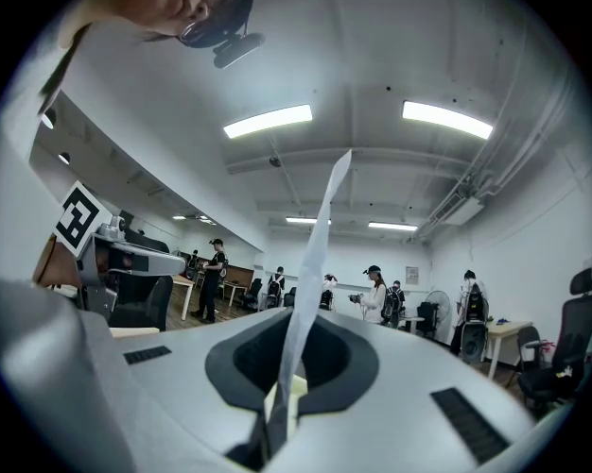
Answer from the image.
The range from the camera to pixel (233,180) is 11.1ft.
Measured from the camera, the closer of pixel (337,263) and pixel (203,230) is pixel (337,263).
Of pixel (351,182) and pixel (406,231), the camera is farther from pixel (406,231).
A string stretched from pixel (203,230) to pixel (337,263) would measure 20.4ft.
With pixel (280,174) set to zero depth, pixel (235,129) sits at -5.5ft.
